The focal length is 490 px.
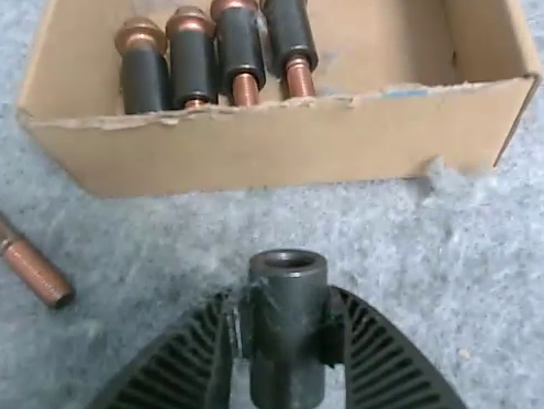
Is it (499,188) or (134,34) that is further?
(134,34)

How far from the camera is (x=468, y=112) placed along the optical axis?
140 millimetres

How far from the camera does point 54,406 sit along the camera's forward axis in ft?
0.504

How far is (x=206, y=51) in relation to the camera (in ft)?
0.648

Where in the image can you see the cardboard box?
(280, 148)

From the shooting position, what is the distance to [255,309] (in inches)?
4.38

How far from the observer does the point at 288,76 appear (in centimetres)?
19.2

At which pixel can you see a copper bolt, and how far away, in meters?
(6, 236), 0.177 meters

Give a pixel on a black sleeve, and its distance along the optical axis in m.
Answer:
(286,345), 0.110 m

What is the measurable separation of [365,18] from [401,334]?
0.162 meters

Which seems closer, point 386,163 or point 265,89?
point 386,163

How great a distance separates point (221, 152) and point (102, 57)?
72mm

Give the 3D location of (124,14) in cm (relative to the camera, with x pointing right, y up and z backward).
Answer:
(-6.2, 8.0, -21.6)

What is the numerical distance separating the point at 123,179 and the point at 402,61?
0.396 ft

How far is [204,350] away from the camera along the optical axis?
100 millimetres

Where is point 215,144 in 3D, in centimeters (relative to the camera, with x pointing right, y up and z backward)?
(-1.7, 1.8, -15.4)

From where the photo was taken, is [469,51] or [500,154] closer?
[500,154]

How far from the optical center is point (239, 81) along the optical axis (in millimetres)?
190

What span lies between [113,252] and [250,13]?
108mm

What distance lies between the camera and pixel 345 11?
0.731 ft
